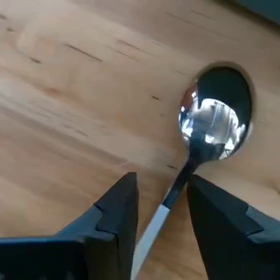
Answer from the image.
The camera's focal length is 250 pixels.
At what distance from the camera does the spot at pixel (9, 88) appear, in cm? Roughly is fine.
About 10 cm from the camera.
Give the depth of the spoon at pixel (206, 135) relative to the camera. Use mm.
Estimated at 98 mm.
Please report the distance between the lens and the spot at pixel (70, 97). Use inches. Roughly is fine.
I'd say 4 in.
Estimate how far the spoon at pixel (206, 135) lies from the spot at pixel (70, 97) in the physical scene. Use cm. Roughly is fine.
Close to 6 cm.
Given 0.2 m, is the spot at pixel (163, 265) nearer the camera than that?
Yes.
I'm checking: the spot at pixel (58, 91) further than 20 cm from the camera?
No.
